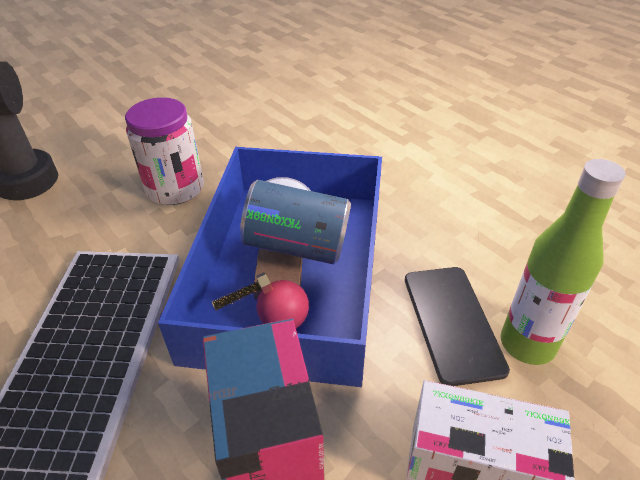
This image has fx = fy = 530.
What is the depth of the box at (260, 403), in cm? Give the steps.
Real size ≈ 6.6 cm
Edge pixels: (210, 408), (313, 398)
Size in pixels = sqrt((313 - 210)^2 + (408 - 398)^2) = 103 px
Distance from the camera = focal length * real size / size in pixels = 530 * 6.6 / 103 = 34.0 cm
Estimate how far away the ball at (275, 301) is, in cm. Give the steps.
Real size ≈ 5.4 cm
Edge pixels: (257, 299), (308, 306)
Size in pixels = sqrt((308 - 257)^2 + (306 - 299)^2) = 51 px
Distance from the camera = focal length * real size / size in pixels = 530 * 5.4 / 51 = 56.1 cm
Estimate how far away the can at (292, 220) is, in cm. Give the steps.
Real size ≈ 10.8 cm
Edge pixels: (243, 210), (344, 232)
Size in pixels = sqrt((344 - 243)^2 + (232 - 210)^2) = 103 px
Distance from the camera = focal length * real size / size in pixels = 530 * 10.8 / 103 = 55.6 cm
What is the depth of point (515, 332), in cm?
54.6
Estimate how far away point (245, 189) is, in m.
0.769
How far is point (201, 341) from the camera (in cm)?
52.3
